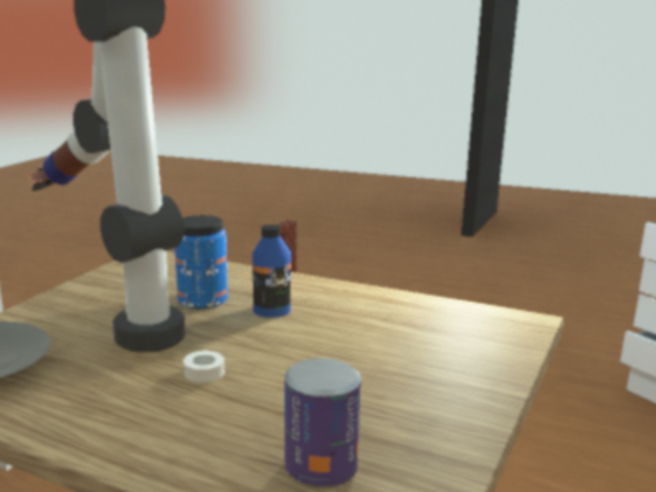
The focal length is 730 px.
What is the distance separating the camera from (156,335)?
981mm

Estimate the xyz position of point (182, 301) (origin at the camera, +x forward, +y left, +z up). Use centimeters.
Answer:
(114.2, 23.1, -8.8)

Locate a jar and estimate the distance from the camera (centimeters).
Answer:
(202, 263), 111.3 centimeters

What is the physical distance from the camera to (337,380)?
70.2 centimetres

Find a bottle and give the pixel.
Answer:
(271, 274)

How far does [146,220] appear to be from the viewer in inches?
37.23

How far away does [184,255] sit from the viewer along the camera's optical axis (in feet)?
3.649

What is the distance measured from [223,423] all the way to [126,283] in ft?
0.906

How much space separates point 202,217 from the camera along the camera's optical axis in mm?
1156

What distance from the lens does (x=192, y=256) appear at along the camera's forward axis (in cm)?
110.9

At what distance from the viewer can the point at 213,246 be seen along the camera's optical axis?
43.86 inches

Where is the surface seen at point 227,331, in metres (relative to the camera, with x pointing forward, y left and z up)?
(1.065, 0.149, -0.126)

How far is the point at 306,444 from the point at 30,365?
0.451 m

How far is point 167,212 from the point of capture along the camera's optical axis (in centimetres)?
97.3
